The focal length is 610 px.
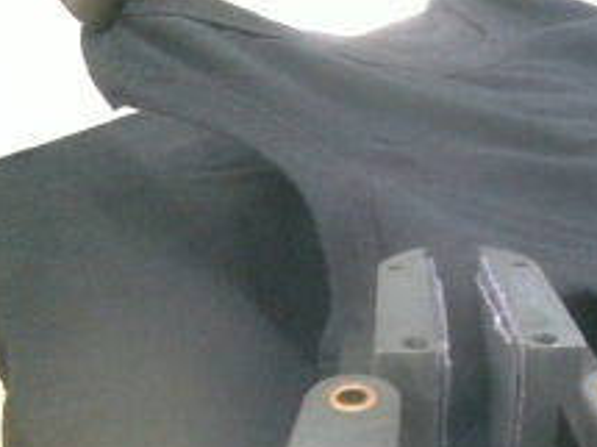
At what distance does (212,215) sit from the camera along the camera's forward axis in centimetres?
27.1

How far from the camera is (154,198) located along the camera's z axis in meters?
0.29

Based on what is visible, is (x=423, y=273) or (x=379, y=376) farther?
(x=423, y=273)

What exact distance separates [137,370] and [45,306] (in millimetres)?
55

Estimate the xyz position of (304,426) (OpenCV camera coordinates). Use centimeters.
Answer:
(0.1, 2.2, 6.5)

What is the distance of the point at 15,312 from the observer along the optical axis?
249mm

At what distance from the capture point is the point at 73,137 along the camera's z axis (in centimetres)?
33.4

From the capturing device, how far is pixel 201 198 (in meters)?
0.28

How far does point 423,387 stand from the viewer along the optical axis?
0.07m

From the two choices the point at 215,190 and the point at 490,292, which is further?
the point at 215,190

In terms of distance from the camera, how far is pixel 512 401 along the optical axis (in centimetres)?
7.6

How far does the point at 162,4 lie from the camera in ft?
0.82

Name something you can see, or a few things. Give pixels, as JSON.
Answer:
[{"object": "cloth", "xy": [587, 126]}]

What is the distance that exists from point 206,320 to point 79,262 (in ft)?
0.23

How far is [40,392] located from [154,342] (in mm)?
40

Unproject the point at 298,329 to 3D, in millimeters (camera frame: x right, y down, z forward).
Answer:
(1, 39, 223)

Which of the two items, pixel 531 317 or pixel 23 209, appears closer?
pixel 531 317
